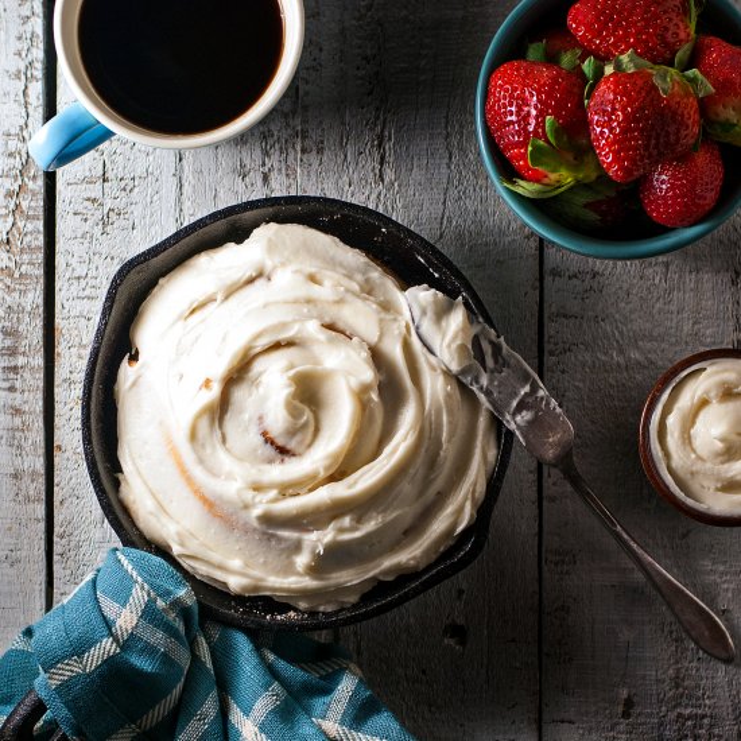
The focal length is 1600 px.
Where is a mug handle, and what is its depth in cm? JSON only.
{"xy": [68, 138], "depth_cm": 60.5}
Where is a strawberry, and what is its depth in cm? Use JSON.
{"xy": [540, 125], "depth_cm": 57.4}
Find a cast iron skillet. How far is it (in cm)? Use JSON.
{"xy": [115, 349], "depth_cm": 59.9}
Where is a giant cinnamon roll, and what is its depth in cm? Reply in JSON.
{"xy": [294, 423], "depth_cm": 56.1}
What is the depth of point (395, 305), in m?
0.582
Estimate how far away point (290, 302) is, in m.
0.573
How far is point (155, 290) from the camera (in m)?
0.600
